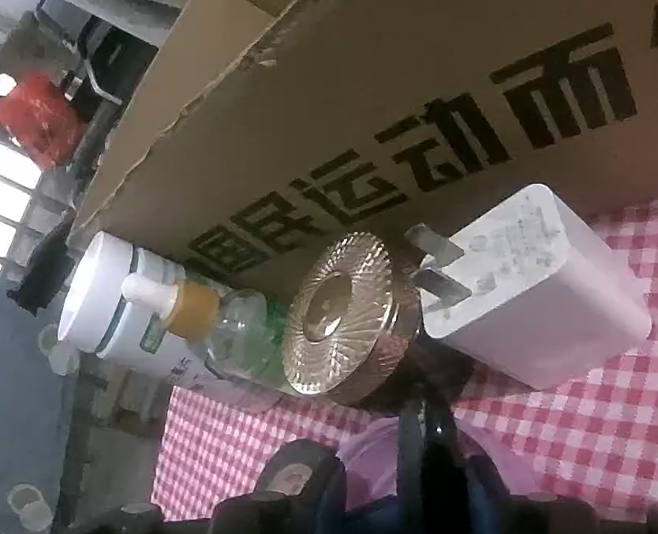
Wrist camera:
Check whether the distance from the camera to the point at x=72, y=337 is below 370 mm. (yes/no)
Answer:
yes
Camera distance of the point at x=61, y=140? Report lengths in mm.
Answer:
1705 mm.
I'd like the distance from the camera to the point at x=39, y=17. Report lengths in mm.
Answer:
1964 mm from the camera.
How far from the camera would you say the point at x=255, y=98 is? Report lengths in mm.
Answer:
Maybe 152 mm.
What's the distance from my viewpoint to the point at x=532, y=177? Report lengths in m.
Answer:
Roughly 0.160 m from the viewpoint.
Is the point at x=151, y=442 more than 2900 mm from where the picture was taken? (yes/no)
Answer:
no
